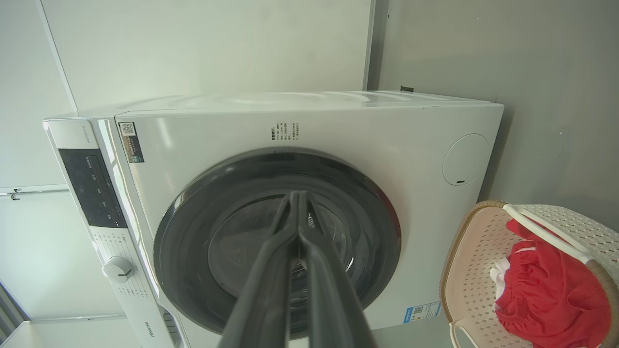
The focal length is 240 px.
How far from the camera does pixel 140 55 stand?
876mm

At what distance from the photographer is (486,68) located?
1.746 feet

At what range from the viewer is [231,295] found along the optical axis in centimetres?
54.4

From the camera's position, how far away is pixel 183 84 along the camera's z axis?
0.943m

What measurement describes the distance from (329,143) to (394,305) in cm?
49.4

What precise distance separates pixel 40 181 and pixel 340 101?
1351mm

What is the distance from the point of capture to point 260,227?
0.514 meters

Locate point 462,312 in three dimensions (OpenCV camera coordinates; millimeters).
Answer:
(317, 247, 483)

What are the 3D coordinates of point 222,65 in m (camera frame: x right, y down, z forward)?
(-0.343, -0.505, 0.934)

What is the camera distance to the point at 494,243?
1.451 ft

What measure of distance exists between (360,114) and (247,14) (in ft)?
2.548

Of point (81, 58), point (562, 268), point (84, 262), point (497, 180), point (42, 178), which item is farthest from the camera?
point (84, 262)

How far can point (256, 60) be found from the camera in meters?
0.946

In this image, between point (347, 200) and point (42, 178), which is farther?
point (42, 178)

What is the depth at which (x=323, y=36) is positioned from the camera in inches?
37.42

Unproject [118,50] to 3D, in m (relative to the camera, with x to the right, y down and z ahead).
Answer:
(-0.707, -0.533, 0.855)

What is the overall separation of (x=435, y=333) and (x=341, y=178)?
2.326 ft

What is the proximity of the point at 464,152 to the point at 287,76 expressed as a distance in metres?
0.772

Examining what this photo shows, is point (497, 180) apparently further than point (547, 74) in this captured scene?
Yes

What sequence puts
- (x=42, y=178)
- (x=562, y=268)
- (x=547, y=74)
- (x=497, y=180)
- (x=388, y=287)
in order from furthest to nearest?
(x=42, y=178)
(x=388, y=287)
(x=497, y=180)
(x=547, y=74)
(x=562, y=268)

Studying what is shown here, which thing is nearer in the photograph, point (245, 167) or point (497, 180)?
point (245, 167)

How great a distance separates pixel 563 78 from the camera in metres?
0.381

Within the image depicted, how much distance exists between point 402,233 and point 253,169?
35.7 centimetres
